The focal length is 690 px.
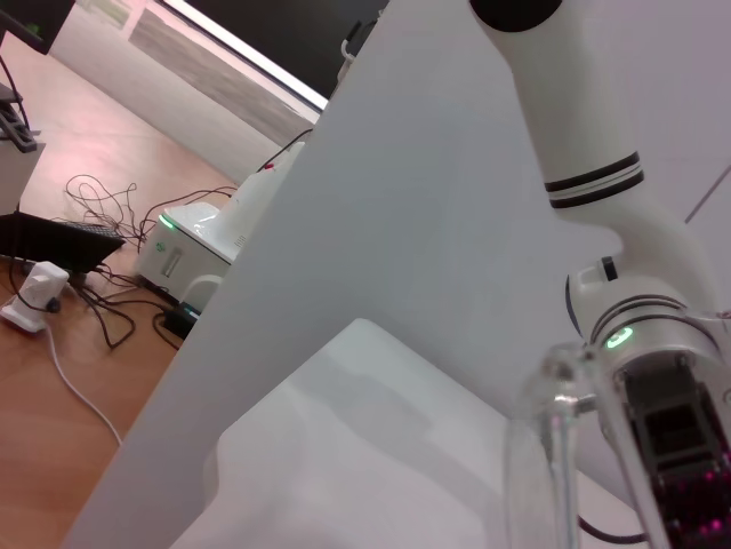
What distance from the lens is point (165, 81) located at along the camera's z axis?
3.136 meters

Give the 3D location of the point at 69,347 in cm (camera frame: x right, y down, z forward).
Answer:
(-66.5, 15.4, 152.8)

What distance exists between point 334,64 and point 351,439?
324.1 centimetres

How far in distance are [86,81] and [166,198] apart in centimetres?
94.2

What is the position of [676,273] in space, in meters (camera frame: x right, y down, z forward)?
(0.203, -0.002, 0.467)

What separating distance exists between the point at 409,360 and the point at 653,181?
1.027 ft

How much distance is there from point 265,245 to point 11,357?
2.830 ft

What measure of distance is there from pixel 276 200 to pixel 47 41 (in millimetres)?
405

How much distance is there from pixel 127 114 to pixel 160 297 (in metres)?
1.350

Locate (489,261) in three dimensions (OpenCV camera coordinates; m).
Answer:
(0.127, -0.017, 0.757)

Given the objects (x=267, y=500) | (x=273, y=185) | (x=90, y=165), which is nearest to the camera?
(x=267, y=500)

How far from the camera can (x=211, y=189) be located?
9.309ft

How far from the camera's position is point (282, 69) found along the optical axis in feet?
11.748

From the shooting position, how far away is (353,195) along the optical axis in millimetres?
773

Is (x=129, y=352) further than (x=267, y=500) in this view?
Yes

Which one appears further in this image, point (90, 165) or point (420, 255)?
point (90, 165)

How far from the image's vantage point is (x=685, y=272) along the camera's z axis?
0.466 metres

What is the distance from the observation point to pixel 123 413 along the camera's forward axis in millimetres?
1456

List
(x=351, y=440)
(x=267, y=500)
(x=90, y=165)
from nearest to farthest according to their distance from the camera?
1. (x=267, y=500)
2. (x=351, y=440)
3. (x=90, y=165)

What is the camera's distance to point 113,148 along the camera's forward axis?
2.551m

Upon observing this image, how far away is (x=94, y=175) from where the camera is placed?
2273 mm

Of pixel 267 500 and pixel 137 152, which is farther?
pixel 137 152

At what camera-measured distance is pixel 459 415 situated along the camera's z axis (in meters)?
0.706
